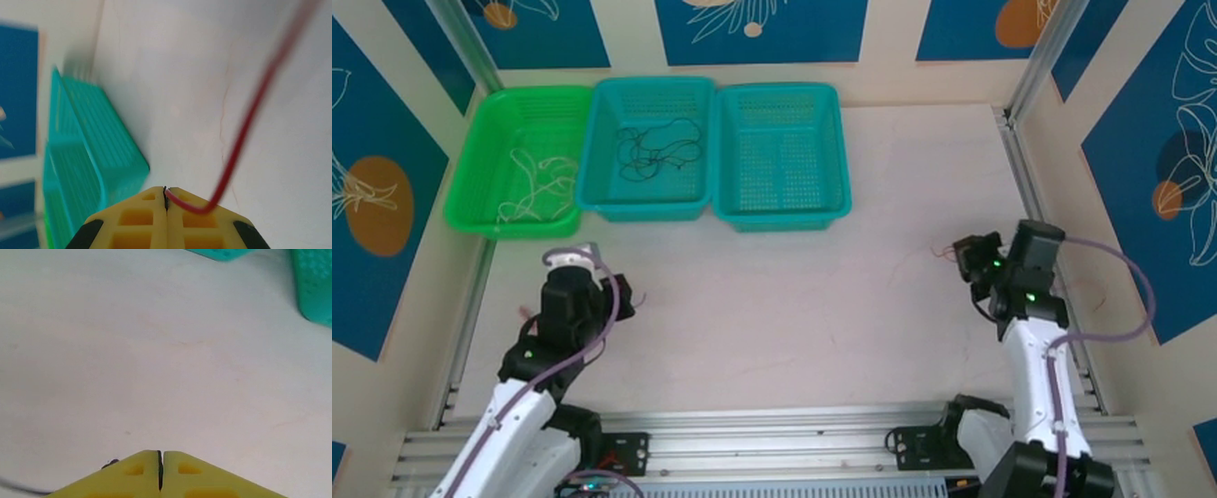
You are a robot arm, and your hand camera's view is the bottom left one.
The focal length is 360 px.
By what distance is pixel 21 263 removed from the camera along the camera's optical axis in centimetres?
23.5

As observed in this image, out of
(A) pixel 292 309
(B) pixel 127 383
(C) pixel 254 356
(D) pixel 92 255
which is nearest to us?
(B) pixel 127 383

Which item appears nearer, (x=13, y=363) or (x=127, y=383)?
(x=13, y=363)

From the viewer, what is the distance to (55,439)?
21.0cm

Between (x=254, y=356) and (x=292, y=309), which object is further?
(x=292, y=309)

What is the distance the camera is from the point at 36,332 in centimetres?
22.5

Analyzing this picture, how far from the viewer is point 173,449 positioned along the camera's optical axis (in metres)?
0.239

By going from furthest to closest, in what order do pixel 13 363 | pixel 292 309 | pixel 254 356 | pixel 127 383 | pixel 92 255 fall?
pixel 292 309 > pixel 254 356 > pixel 92 255 > pixel 127 383 > pixel 13 363

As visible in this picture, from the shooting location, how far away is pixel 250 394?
0.913ft

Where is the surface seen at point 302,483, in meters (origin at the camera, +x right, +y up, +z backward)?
(0.100, -0.081, -0.272)

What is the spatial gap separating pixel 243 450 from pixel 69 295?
0.165 metres

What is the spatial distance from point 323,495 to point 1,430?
231 mm

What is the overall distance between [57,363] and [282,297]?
0.217m

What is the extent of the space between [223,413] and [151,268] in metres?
0.126

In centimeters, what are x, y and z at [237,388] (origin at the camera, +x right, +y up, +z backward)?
(5.5, -1.1, -27.5)

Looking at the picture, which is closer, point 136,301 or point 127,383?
point 127,383

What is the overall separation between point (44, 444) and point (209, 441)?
11.0 cm

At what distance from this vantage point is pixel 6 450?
0.650 feet

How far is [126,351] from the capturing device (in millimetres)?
247

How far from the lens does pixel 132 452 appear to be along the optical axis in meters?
0.227

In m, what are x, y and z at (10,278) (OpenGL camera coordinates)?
(-0.104, 0.063, -0.229)

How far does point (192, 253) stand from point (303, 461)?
19.1 centimetres

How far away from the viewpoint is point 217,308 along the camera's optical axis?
0.961ft
